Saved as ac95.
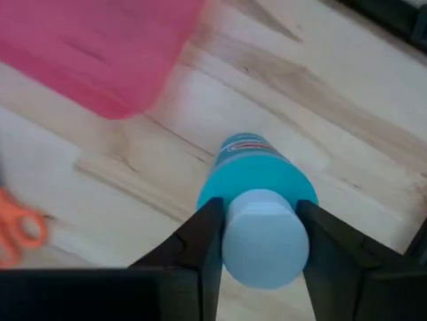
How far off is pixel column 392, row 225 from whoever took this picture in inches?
10.8

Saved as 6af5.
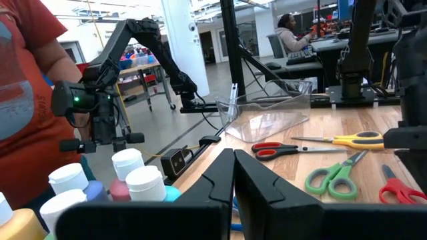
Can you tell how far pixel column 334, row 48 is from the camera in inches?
41.9

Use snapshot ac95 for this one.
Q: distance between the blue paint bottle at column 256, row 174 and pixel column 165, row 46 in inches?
7.8

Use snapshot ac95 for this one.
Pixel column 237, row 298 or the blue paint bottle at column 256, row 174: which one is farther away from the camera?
pixel column 237, row 298

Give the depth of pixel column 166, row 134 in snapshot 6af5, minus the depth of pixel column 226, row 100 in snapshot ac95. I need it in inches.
98.8

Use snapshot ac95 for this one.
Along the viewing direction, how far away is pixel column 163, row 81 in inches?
10.7

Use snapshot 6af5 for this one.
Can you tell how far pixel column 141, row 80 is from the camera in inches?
141.6

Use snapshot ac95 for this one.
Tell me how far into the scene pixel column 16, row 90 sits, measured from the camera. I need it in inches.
10.9

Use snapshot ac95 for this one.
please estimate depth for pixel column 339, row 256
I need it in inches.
2.6

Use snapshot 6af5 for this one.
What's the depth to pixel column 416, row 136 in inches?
8.4

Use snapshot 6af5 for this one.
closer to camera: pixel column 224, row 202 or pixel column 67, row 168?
pixel column 224, row 202

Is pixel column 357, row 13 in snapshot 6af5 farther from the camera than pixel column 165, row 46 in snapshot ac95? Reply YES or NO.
YES

